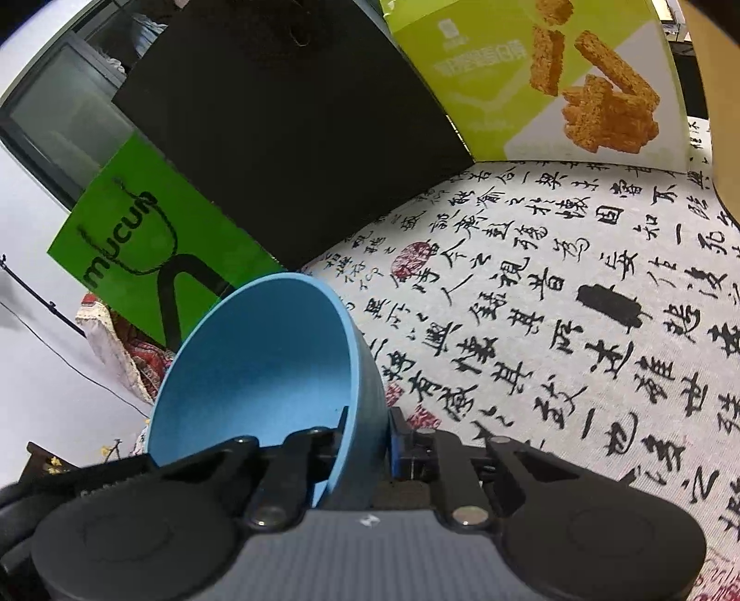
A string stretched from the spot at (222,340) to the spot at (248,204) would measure 0.221 meters.
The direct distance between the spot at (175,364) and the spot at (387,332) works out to 0.143 meters.
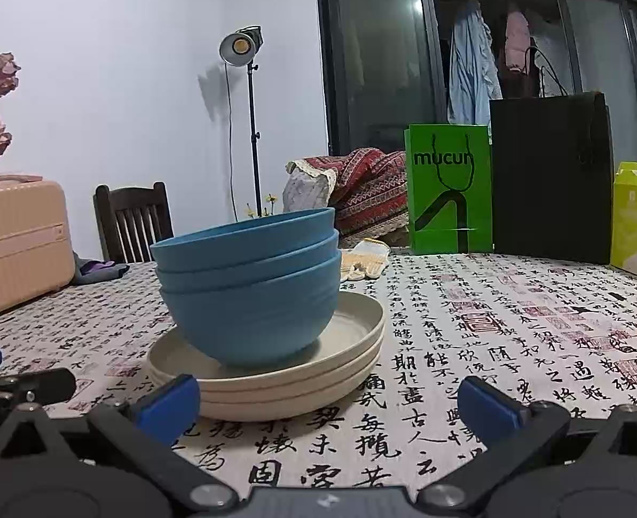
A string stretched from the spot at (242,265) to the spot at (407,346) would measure 0.191 meters.
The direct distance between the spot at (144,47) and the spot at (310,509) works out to 1.700 meters.
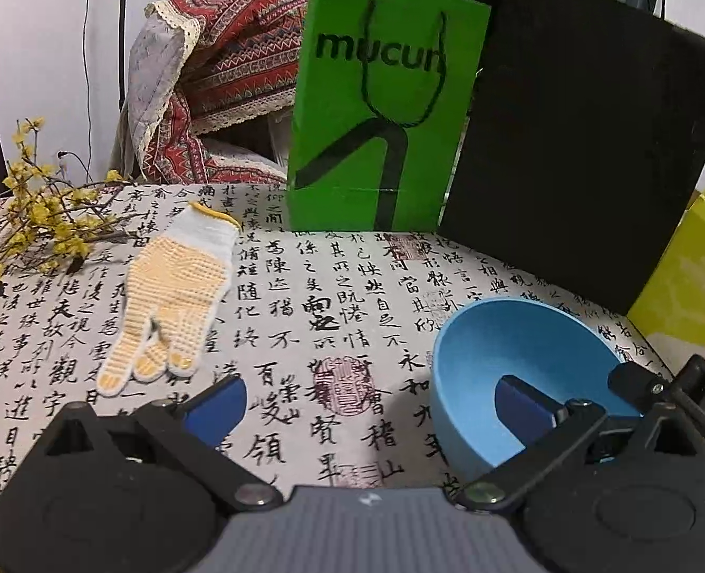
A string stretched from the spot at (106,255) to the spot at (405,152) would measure 0.328 meters.
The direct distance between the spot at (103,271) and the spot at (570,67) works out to 0.490 meters.
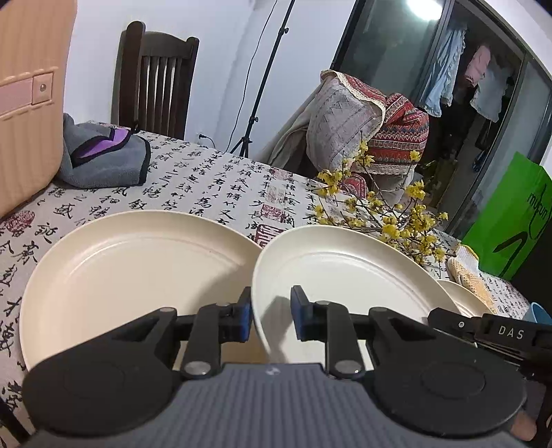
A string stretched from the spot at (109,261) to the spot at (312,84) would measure 1.622 meters.
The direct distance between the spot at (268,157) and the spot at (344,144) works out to 0.429 meters.
